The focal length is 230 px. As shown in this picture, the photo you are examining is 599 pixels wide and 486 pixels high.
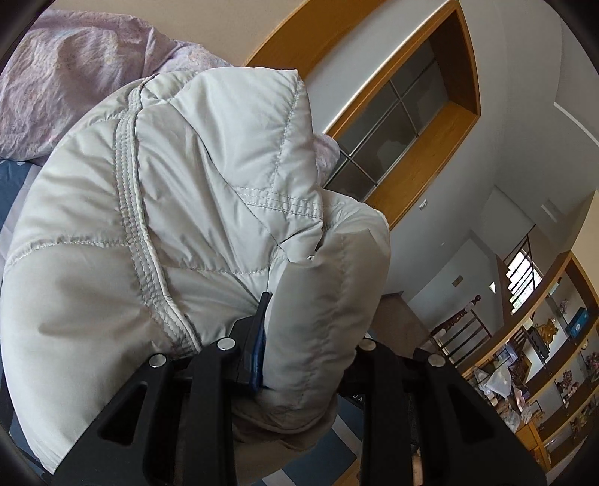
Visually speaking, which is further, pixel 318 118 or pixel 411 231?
pixel 411 231

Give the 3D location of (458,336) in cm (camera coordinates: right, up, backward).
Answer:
(261.8, -153.2, -291.7)

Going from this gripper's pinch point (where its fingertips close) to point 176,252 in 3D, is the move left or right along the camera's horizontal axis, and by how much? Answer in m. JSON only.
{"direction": "left", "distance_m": 0.064}

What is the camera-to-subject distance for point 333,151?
0.711 m

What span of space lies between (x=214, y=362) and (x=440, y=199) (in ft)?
6.803

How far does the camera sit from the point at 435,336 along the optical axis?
10.511 feet

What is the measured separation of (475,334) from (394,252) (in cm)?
251.5

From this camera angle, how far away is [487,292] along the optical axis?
314.1 cm

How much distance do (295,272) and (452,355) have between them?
13.839 ft

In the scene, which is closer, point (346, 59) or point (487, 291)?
point (346, 59)

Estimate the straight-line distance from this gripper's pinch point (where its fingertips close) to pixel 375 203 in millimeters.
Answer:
1628

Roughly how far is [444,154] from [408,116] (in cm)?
36.7

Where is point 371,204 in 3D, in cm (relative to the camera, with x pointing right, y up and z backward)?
(53.0, 28.8, -163.5)

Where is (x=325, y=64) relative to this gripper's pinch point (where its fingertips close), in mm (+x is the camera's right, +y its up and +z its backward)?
(78, 557, -391)

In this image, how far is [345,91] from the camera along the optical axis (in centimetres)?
62.6

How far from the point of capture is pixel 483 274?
3.260m

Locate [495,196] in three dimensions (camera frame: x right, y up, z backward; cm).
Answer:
(363.7, 87.7, -306.9)

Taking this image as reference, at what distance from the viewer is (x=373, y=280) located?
7.4cm

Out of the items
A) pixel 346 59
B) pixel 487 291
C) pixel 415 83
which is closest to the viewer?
pixel 346 59

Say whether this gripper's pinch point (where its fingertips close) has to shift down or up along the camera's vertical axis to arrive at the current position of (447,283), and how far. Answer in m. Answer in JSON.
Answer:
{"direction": "down", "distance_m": 0.740}

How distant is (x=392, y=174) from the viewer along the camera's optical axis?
155.5 centimetres

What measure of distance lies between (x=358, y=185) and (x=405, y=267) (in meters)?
1.440

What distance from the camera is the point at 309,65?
1.646 feet

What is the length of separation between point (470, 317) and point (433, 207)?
8.189 ft

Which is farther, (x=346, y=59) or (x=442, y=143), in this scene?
(x=442, y=143)

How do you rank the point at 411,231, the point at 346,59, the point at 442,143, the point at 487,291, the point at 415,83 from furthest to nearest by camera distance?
1. the point at 487,291
2. the point at 411,231
3. the point at 442,143
4. the point at 415,83
5. the point at 346,59

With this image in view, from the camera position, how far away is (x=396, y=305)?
3347 millimetres
